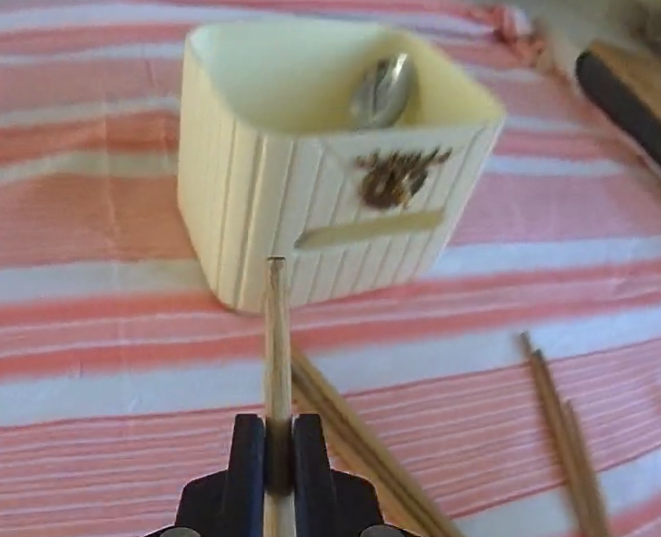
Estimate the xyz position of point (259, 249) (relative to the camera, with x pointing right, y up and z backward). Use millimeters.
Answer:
(-36, 10, -280)

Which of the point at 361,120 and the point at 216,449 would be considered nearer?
the point at 216,449

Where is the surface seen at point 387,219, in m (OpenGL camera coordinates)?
(0.031, 0.027, -0.304)

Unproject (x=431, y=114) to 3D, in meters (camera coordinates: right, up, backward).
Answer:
(0.066, 0.099, -0.346)

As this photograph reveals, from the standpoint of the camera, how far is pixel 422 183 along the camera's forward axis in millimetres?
289

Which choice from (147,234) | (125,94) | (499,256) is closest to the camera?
(147,234)

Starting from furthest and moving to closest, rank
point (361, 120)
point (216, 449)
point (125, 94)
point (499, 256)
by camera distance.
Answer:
point (125, 94) → point (499, 256) → point (361, 120) → point (216, 449)

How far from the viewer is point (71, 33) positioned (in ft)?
1.66

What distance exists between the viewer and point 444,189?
304mm

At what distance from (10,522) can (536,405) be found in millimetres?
297

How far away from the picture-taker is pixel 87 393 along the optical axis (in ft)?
0.85

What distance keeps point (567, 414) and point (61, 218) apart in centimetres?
34.7

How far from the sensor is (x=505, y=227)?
42.9 centimetres

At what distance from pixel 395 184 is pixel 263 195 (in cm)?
7.0

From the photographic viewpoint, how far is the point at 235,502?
0.268 ft

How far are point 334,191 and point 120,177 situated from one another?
186mm

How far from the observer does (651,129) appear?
55.8cm

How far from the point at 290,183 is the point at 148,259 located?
124mm

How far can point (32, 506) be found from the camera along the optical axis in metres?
0.21

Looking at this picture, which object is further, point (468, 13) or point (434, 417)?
point (468, 13)

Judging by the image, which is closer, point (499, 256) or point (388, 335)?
point (388, 335)

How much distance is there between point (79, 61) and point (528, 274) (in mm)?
446

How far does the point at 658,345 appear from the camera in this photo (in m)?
0.38
